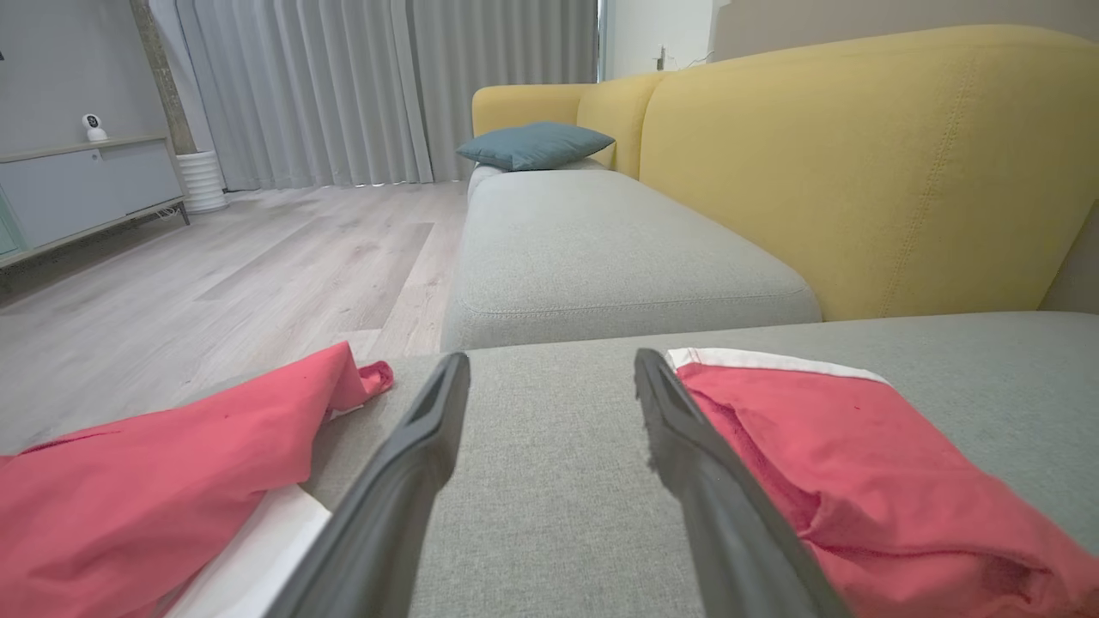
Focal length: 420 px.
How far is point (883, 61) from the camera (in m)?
0.557
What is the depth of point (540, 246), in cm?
69.5
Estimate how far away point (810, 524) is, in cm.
15.0
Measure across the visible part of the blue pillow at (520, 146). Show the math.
Physical span ≈ 64.4 cm
Edges: (457, 151), (613, 141)
Span in the image = √((613 - 457)² + (151 - 141)²) = 156 px
